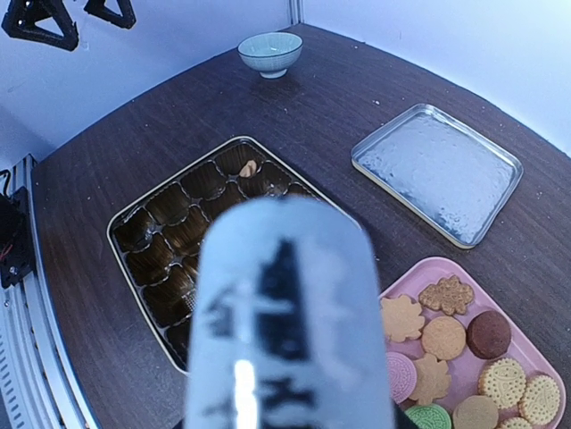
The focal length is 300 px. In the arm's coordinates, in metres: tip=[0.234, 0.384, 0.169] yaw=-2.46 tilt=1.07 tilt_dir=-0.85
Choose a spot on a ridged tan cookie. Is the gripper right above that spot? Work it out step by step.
Ridged tan cookie: pixel (403, 322)
Spot straight below the gripper: (308, 397)
Gap right in the image ≈ 0.083 m
Gap up in the image ≈ 0.055 m
Image right, in the arm's axes = (cos(yaw), sin(yaw)) = (cos(-2.46), sin(-2.46)) = (-0.777, -0.630)
Image up, in the arm's axes = (-sin(yaw), cos(yaw)) = (0.630, -0.777)
Move = gap right · image right + gap up · image up = 0.083 · (-0.777, -0.630) + 0.055 · (0.630, -0.777) = (-0.030, -0.095) m
Goal = tip + move = (0.234, 0.384) + (-0.030, -0.095) = (0.204, 0.289) m
Distance to move = √((-0.030)² + (-0.095)²) = 0.100 m
Lined up (within 0.02 m)? 0.100 ≥ 0.02, so no
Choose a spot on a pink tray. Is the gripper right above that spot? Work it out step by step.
Pink tray: pixel (465, 368)
Spot straight below the gripper: (308, 397)
Gap right in the image ≈ 0.137 m
Gap up in the image ≈ 0.007 m
Image right, in the arm's axes = (cos(yaw), sin(yaw)) = (cos(-2.46), sin(-2.46)) = (-0.777, -0.630)
Image up, in the arm's axes = (-sin(yaw), cos(yaw)) = (0.630, -0.777)
Move = gap right · image right + gap up · image up = 0.137 · (-0.777, -0.630) + 0.007 · (0.630, -0.777) = (-0.102, -0.092) m
Goal = tip + move = (0.234, 0.384) + (-0.102, -0.092) = (0.132, 0.292) m
Distance to move = √((-0.102)² + (-0.092)²) = 0.137 m
Lined up (within 0.02 m)? 0.137 ≥ 0.02, so no
